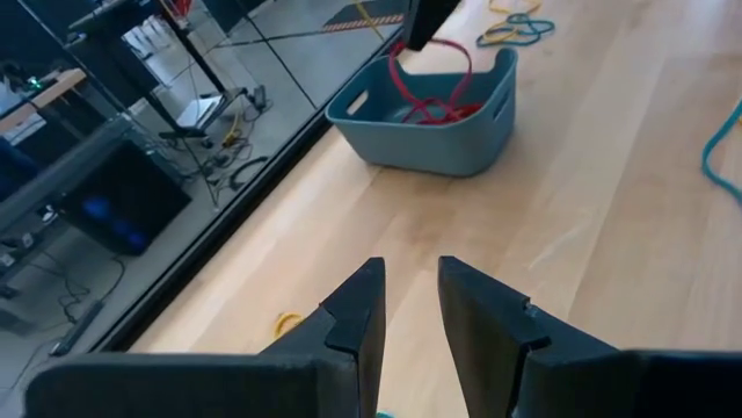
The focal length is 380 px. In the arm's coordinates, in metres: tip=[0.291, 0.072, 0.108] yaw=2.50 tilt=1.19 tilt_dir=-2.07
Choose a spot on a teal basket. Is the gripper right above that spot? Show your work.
Teal basket: at (455, 149)
Spot straight below the gripper: (476, 415)
Error right in the picture ≈ 0.024 m (as if seen from straight overhead; perspective puts the point's pixel left of the landing spot)
Error up in the picture ≈ 0.164 m
Picture right, in the arm's axes = (cos(yaw), sin(yaw)) = (cos(2.50), sin(2.50)) = (-0.801, 0.598)
Picture up, in the arm's axes = (-sin(yaw), cos(yaw)) = (-0.598, -0.801)
Move = error right · picture right + error up · picture up = 0.024 · (-0.801, 0.598) + 0.164 · (-0.598, -0.801) = (-0.117, -0.117) m
New position = tip + move = (0.291, 0.072) + (-0.117, -0.117) = (0.174, -0.045) m
Length of the move = √((-0.117)² + (-0.117)²) = 0.165 m
Lined up (within 0.02 m)? 0.165 ≥ 0.02, so no
